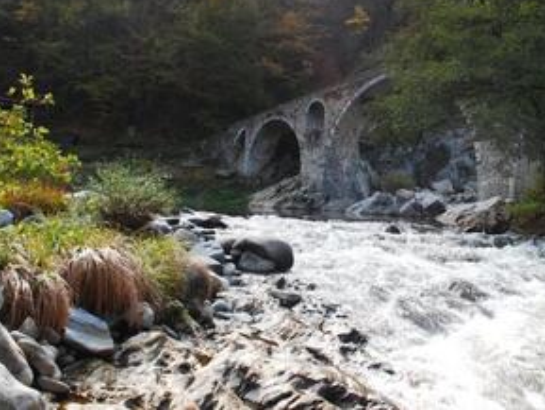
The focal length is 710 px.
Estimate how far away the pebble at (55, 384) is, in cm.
420.3
